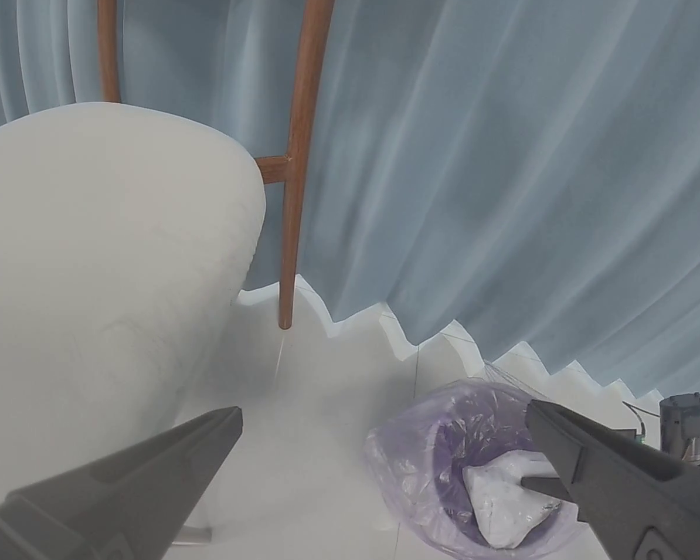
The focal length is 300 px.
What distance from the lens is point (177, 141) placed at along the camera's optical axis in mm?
232

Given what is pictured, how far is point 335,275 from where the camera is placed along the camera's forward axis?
54.4 centimetres

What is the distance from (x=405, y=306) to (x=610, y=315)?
0.44 m

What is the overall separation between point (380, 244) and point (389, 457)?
329mm

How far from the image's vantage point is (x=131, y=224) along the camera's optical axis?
0.517 feet

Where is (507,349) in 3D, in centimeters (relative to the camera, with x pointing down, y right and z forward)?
(15.3, 33.3, 59.1)

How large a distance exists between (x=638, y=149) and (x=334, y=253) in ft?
1.67

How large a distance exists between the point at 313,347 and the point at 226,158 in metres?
0.48

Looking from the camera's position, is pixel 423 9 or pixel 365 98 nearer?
pixel 423 9

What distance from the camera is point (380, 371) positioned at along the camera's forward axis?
0.64m

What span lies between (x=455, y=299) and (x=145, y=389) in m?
0.48

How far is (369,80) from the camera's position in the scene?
1.105ft

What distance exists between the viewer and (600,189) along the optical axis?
36.2 centimetres

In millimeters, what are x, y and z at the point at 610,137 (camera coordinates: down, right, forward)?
(-208, 383, 324)

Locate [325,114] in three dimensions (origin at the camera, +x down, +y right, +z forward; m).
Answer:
(-0.243, -0.039, 0.413)

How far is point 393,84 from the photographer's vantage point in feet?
1.02

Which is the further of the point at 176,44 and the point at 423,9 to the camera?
the point at 176,44

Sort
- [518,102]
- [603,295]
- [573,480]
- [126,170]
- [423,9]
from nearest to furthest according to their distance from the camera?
[573,480], [126,170], [423,9], [518,102], [603,295]

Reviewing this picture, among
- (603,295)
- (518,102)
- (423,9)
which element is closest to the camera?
(423,9)

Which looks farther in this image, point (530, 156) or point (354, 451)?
point (354, 451)

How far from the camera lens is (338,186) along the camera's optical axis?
1.489ft

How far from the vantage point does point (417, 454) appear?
29.8 centimetres

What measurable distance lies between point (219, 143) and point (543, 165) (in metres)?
0.36
